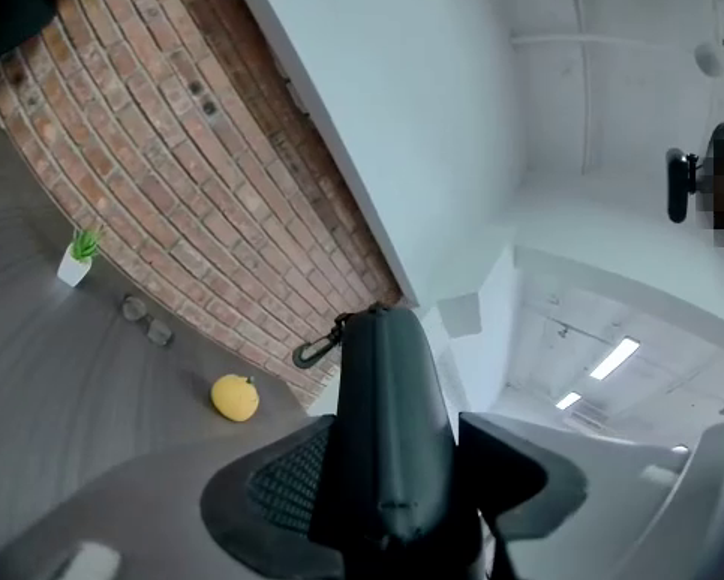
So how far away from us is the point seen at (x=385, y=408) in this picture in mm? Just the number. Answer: 83
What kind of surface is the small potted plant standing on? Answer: A smooth grey tabletop
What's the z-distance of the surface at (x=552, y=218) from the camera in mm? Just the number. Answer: 1192
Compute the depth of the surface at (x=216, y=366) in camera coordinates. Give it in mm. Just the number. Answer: 533
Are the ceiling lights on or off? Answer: The ceiling lights that can be seen are on.
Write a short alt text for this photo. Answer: A tilted wrist-camera view shows a black gripper, a grey surface with a potted plant, glasses and a yellow fruit-like object, and a brick wall.
